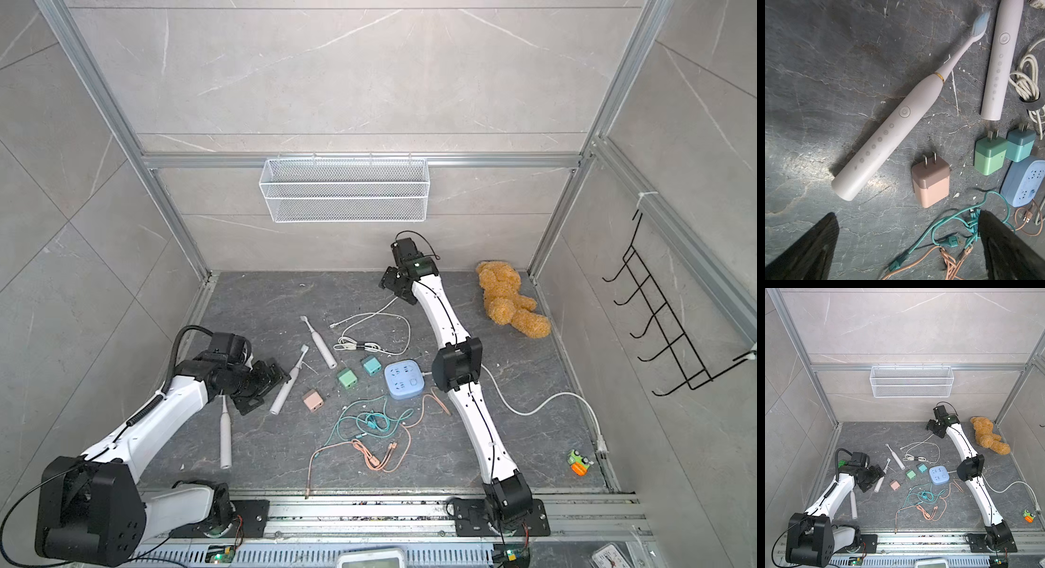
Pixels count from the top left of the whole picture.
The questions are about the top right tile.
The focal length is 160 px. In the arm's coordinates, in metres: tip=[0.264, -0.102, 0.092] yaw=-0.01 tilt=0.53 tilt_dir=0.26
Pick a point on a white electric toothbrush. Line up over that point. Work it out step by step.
White electric toothbrush: at (892, 131)
Going straight down, the gripper lands at: (877, 172)
Offset right in the image ≈ 0.017 m
Offset up in the image ≈ 0.036 m
Image right, in the arm's axes = (cos(yaw), sin(yaw)) = (cos(-0.01), sin(-0.01)) = (1.000, -0.010)
Image up, in the arm's axes = (-sin(yaw), cos(yaw)) = (0.010, 1.000)
Move = offset right × image right + offset up × image up = 0.017 × (1.000, -0.010) + 0.036 × (0.010, 1.000) = (0.017, 0.036) m
New position = tip + move = (0.264, -0.102) + (0.017, 0.036) = (0.281, -0.066) m
Distance to move = √(0.017² + 0.036²) = 0.040 m
Lined up already (within 0.02 m)? 0.040 ≥ 0.02, so no
